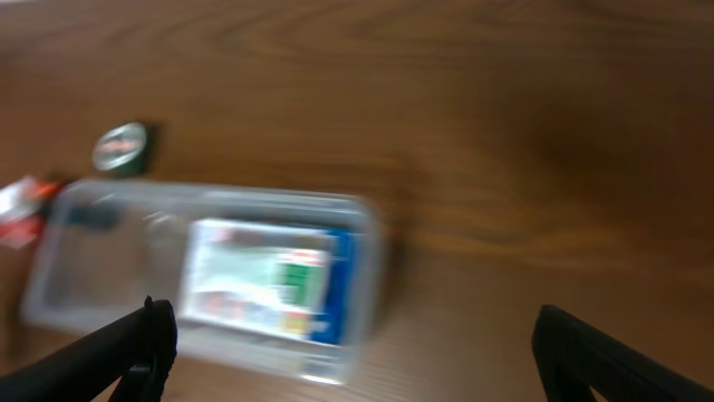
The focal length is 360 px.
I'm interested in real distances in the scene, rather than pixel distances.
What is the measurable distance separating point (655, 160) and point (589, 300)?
0.435ft

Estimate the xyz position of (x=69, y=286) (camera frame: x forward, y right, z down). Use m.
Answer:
(0.454, -0.360, 0.110)

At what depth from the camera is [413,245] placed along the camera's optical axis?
1.132ft

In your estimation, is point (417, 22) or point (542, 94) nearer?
point (542, 94)

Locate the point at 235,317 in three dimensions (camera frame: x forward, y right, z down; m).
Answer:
(0.339, -0.110, 0.111)

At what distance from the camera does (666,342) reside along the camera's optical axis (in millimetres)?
272

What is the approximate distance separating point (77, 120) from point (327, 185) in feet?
1.369

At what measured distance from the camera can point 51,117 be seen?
547 millimetres

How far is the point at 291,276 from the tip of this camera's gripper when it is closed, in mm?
238

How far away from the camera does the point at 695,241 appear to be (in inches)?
11.11

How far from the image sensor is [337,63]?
421mm

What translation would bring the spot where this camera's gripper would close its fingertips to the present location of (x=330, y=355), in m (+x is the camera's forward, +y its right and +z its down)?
(0.209, -0.019, 0.097)

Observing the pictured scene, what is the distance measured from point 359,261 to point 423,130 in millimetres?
152

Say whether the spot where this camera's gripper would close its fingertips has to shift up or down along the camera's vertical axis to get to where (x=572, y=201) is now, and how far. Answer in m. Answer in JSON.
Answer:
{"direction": "up", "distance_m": 0.033}

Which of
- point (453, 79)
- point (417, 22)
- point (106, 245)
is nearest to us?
point (453, 79)

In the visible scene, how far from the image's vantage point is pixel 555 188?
321 millimetres

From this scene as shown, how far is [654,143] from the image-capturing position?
0.307 m

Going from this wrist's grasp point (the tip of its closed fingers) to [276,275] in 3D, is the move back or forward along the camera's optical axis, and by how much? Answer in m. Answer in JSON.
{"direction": "forward", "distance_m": 0.235}

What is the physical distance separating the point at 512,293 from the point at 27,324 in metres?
0.579

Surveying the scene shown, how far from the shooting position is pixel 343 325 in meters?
0.303

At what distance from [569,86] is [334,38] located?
0.851ft

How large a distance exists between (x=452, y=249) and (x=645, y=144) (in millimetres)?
187

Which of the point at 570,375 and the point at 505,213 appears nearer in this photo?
the point at 570,375

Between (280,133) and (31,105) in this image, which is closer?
(280,133)

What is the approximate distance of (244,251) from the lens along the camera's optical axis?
0.346 meters

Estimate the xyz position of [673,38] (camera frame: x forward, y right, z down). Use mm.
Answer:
(324, 288, -145)

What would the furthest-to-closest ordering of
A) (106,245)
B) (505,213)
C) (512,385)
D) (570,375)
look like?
(106,245), (505,213), (512,385), (570,375)
